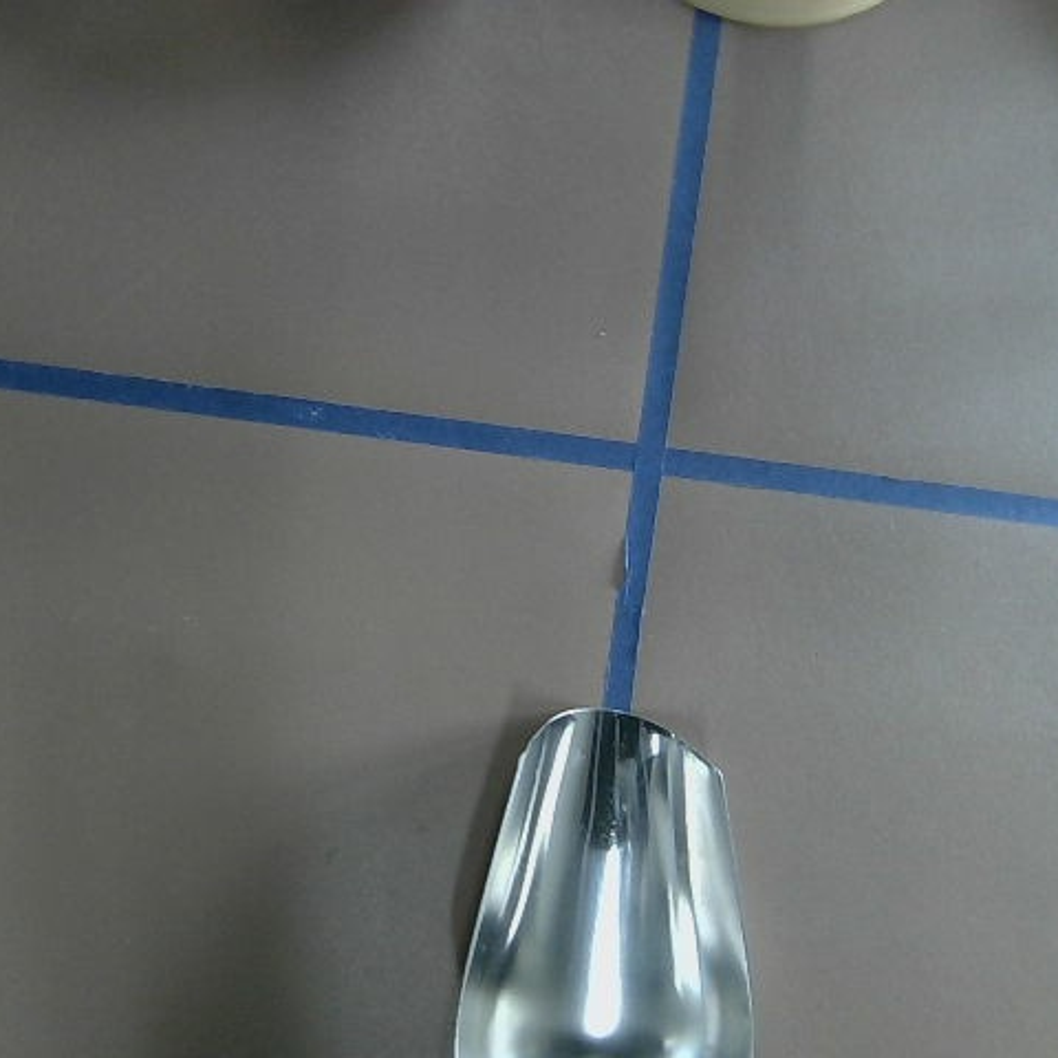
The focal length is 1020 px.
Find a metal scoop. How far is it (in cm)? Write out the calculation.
Location: (607, 953)
Endpoints: (488, 883), (735, 883)
Size in pixels = 735 - 488 = 247 px
Actual size ≈ 8.4 cm
Depth = focal length · actual size / size in pixels = 1020 · 8.4 / 247 = 34.7 cm
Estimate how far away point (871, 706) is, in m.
0.37
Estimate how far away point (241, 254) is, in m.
0.35
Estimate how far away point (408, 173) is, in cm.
35.4
